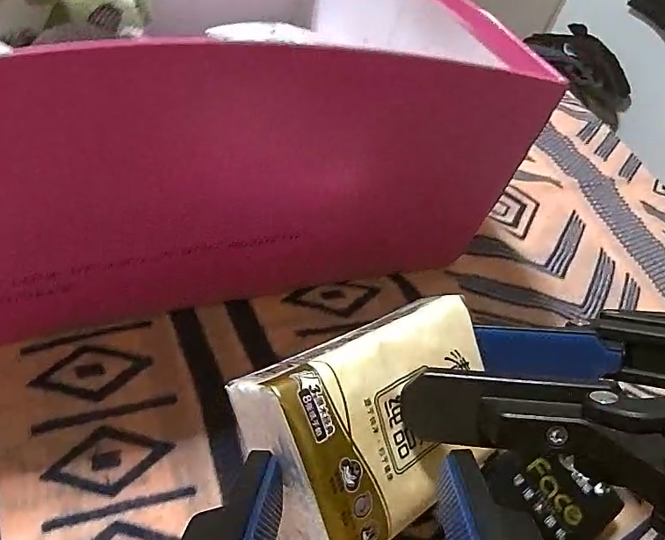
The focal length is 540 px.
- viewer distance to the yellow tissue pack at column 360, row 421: 12.0 cm
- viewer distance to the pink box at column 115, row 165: 12.9 cm
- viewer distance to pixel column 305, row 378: 11.5 cm
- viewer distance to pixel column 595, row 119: 45.0 cm
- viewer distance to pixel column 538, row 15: 158.4 cm
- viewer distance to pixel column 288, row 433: 11.1 cm
